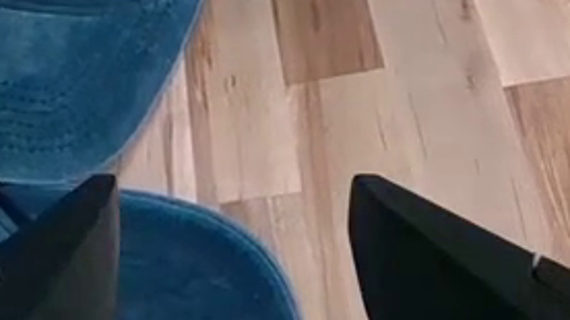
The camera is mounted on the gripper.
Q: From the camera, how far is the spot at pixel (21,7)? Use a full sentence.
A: In camera coordinates, the spot at pixel (21,7) has a depth of 271mm.
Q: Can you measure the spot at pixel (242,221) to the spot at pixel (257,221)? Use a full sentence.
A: distance from the spot at pixel (242,221) to the spot at pixel (257,221) is roughly 6mm
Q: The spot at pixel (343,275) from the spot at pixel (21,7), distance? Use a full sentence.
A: The vector from the spot at pixel (343,275) to the spot at pixel (21,7) has a length of 173mm.
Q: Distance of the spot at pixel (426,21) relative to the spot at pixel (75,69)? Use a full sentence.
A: The vector from the spot at pixel (75,69) to the spot at pixel (426,21) has a length of 155mm.
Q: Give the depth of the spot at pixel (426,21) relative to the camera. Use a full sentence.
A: The estimated depth of the spot at pixel (426,21) from the camera is 302mm.
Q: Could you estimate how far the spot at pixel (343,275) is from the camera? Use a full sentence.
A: The distance between the camera and the spot at pixel (343,275) comes out to 266mm.
